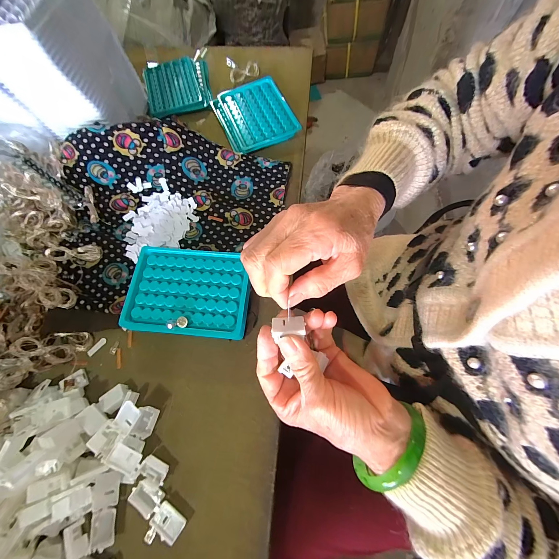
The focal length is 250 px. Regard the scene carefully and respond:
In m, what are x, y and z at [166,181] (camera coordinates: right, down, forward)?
(-0.152, -0.131, 0.339)

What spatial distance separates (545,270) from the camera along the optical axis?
0.372 feet

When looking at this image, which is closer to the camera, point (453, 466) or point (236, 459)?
point (453, 466)

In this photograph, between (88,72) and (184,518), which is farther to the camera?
(88,72)

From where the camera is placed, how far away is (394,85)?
1.331m

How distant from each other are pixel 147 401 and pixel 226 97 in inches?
17.75

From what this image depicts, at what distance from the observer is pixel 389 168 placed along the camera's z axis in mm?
230

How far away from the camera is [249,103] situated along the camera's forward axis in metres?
0.403

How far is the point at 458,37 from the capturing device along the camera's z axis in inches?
33.95

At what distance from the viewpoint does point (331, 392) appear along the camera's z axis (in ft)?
0.608

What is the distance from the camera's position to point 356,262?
0.628ft

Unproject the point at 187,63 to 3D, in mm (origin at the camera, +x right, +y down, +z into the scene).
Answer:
(-161, -377, 441)

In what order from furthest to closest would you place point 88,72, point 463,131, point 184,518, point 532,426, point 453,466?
1. point 88,72
2. point 463,131
3. point 184,518
4. point 453,466
5. point 532,426

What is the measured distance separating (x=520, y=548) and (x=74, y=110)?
59.7 centimetres

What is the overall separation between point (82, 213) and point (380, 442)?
1.417 ft

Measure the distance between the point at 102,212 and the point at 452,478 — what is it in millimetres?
464

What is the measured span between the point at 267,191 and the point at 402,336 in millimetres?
249

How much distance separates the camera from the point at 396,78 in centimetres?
131.0

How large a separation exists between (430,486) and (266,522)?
0.147 m

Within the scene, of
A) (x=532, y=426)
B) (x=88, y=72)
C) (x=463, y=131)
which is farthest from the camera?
(x=88, y=72)

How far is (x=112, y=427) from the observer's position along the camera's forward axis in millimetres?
239

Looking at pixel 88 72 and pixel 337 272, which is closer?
pixel 337 272

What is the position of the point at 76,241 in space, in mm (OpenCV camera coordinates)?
(-258, -49, 321)
